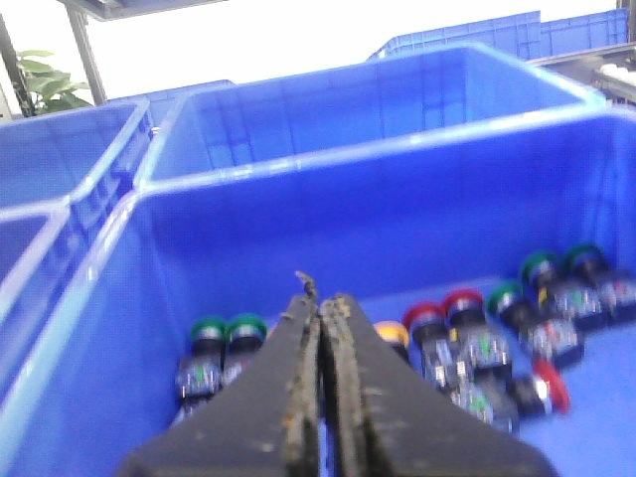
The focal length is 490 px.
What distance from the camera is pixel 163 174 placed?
0.486 metres

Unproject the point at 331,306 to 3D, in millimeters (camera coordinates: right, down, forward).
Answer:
(3, 21, 116)

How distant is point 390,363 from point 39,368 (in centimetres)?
22.2

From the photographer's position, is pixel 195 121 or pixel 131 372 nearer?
pixel 131 372

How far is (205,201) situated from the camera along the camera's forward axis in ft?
1.334

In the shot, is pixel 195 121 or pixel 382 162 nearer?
pixel 382 162

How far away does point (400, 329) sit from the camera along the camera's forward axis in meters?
0.407

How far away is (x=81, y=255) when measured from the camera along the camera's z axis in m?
0.403

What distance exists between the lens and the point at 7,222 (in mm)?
400

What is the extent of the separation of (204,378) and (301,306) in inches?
12.18

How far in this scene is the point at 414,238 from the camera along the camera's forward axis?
448 millimetres

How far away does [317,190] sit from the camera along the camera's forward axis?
16.23 inches

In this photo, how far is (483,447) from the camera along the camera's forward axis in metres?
0.060

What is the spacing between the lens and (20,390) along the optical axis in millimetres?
230

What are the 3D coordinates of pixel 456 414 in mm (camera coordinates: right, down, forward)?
(19, 28, 69)

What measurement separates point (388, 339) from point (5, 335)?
0.266m

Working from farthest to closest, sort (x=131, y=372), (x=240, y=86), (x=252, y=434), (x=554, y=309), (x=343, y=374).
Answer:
(x=240, y=86), (x=554, y=309), (x=131, y=372), (x=343, y=374), (x=252, y=434)

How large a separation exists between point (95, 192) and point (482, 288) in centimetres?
37.7

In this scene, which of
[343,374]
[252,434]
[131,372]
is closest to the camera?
[252,434]

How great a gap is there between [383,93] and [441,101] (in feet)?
0.291

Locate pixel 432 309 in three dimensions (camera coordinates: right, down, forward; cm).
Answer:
(9.6, 7.9, 41.4)

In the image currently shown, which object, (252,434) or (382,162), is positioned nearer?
(252,434)

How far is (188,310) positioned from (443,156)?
26.4cm
